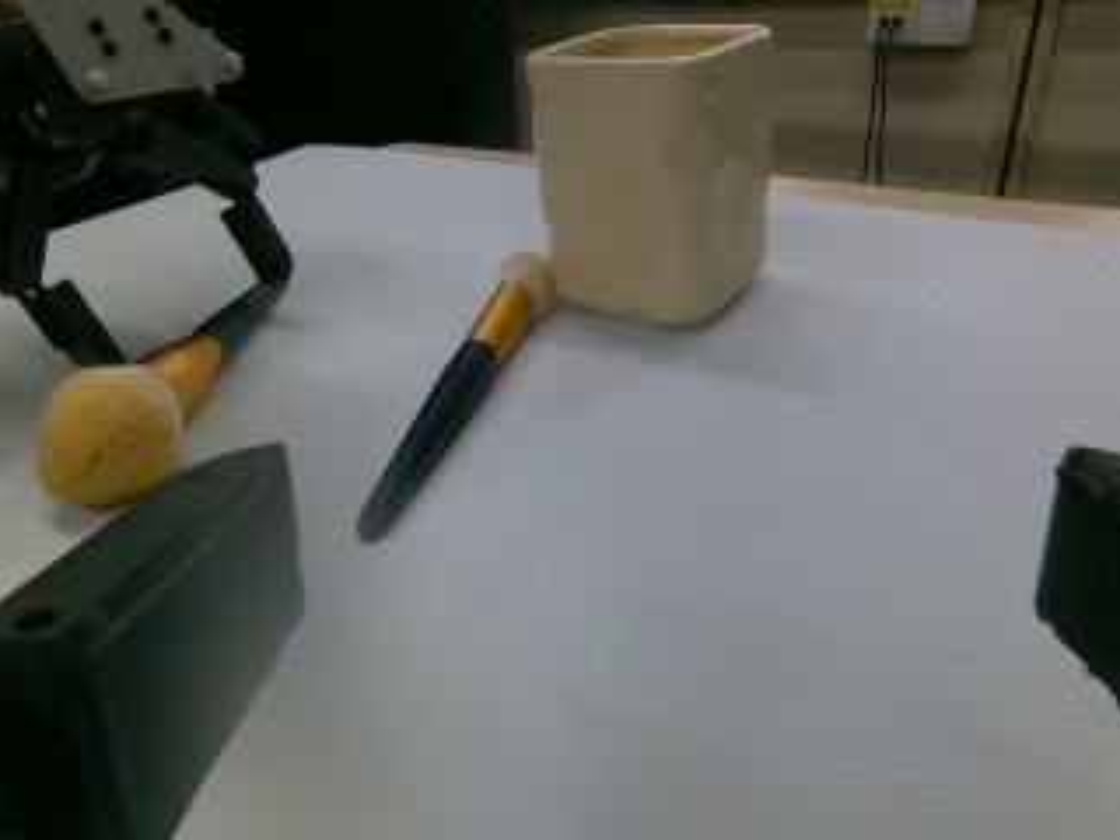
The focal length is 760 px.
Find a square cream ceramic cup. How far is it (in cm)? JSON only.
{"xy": [645, 92], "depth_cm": 26.9}
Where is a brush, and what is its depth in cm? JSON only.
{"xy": [523, 299], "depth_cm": 33.0}
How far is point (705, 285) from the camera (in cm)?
31.3
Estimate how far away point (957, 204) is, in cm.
47.7
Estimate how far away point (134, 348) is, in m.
0.363
